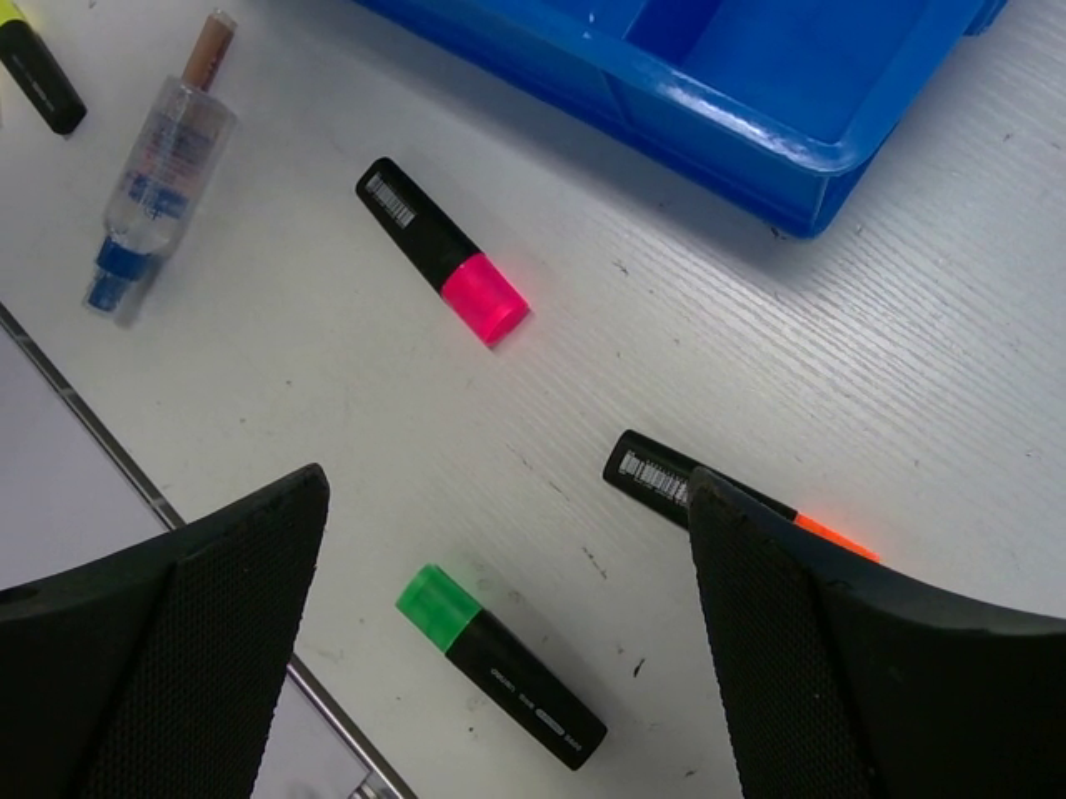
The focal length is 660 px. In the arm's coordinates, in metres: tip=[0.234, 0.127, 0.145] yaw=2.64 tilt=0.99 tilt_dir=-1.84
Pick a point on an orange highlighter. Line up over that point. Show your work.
Orange highlighter: pixel (667, 480)
Going straight down, the gripper lands at: (615, 468)
Offset right in the image ~ 0.020 m
Offset up in the image ~ -0.004 m
Image right, in the arm's axes = (cos(yaw), sin(yaw)) = (cos(2.64), sin(2.64)) = (-0.877, 0.481)
Image up, in the arm's axes = (-sin(yaw), cos(yaw)) = (-0.481, -0.877)
Move = offset right * image right + offset up * image up = 0.020 * (-0.877, 0.481) + (-0.004) * (-0.481, -0.877) = (-0.016, 0.013) m
Goal = tip + move = (0.234, 0.127) + (-0.016, 0.013) = (0.218, 0.140) m
Distance to move = sqrt((-0.016)**2 + 0.013**2) = 0.021 m
Lined up to begin with (within 0.02 m)? 0.021 >= 0.02, so no
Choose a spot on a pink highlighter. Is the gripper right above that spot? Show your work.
Pink highlighter: pixel (443, 248)
Going straight down, the gripper lands at: (615, 468)
Offset right in the image ~ -0.076 m
Offset up in the image ~ 0.095 m
Image right, in the arm's axes = (cos(yaw), sin(yaw)) = (cos(2.64), sin(2.64)) = (-0.877, 0.481)
Image up, in the arm's axes = (-sin(yaw), cos(yaw)) = (-0.481, -0.877)
Move = offset right * image right + offset up * image up = -0.076 * (-0.877, 0.481) + 0.095 * (-0.481, -0.877) = (0.021, -0.120) m
Goal = tip + move = (0.234, 0.127) + (0.021, -0.120) = (0.255, 0.007) m
Distance to move = sqrt(0.021**2 + (-0.120)**2) = 0.122 m
Lined up (within 0.02 m)? 0.122 >= 0.02, so no
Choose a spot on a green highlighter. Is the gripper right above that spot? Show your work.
Green highlighter: pixel (502, 666)
Going straight down, the gripper lands at: (615, 468)
Offset right in the image ~ -0.048 m
Offset up in the image ~ -0.085 m
Image right, in the arm's axes = (cos(yaw), sin(yaw)) = (cos(2.64), sin(2.64)) = (-0.877, 0.481)
Image up, in the arm's axes = (-sin(yaw), cos(yaw)) = (-0.481, -0.877)
Move = offset right * image right + offset up * image up = -0.048 * (-0.877, 0.481) + (-0.085) * (-0.481, -0.877) = (0.083, 0.051) m
Goal = tip + move = (0.234, 0.127) + (0.083, 0.051) = (0.317, 0.178) m
Distance to move = sqrt(0.083**2 + 0.051**2) = 0.097 m
Lined up (within 0.02 m)? 0.097 >= 0.02, so no
